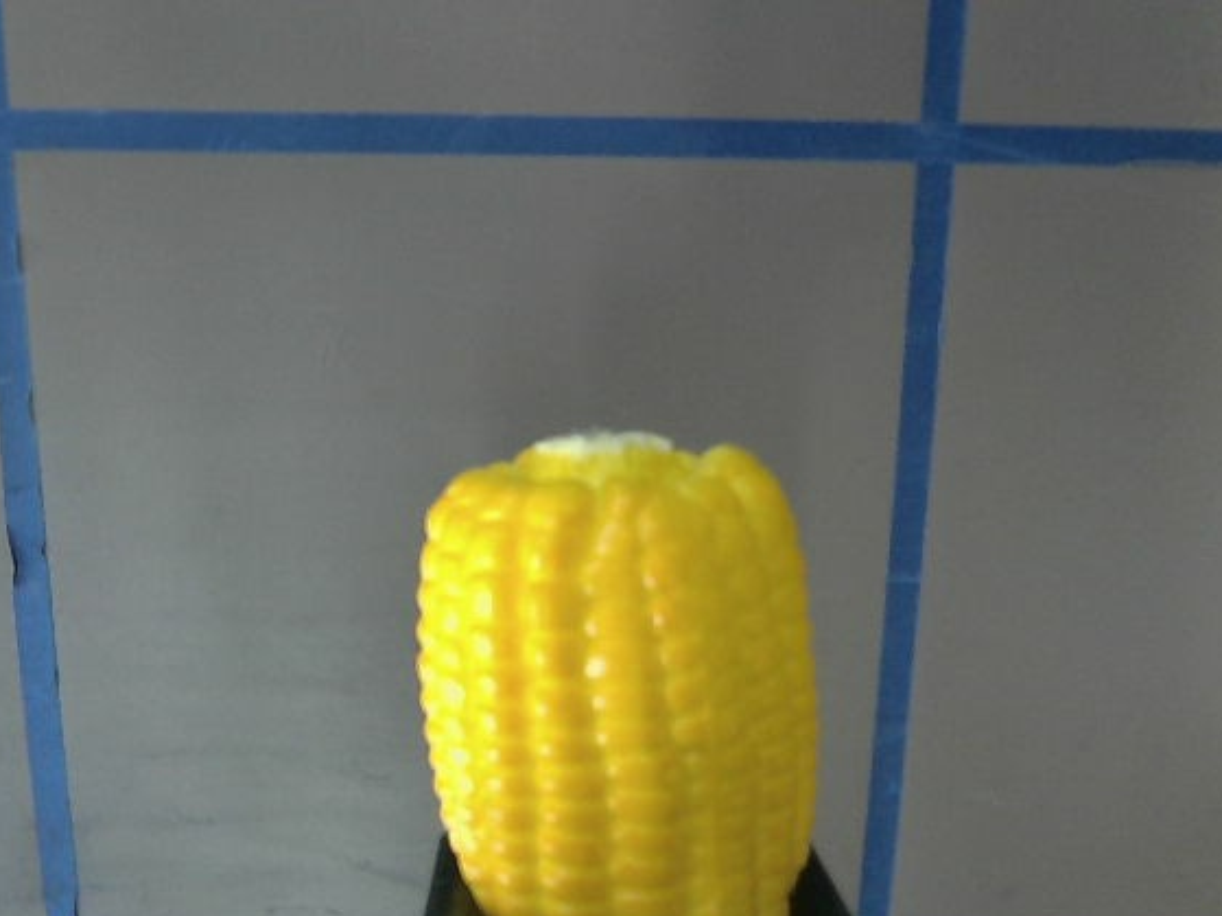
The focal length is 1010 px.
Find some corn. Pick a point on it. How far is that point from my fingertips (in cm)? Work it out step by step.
Where the fingertips would meet: at (619, 891), depth ≈ 16.0 cm
Corn: at (619, 700), depth ≈ 11.7 cm
Forward = object depth - fingertip depth = 11.7 - 16.0 = -4.3 cm
Right of the fingertips ≈ -0.3 cm
Down from the fingertips ≈ -3.8 cm
Straight-line distance = sqrt(forward^2 + right^2 + down^2) = sqrt((-4.3)^2 + (-0.3)^2 + (-3.8)^2) = 5.7 cm
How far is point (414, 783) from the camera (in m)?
0.289
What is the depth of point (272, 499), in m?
0.271
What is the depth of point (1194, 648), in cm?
29.0
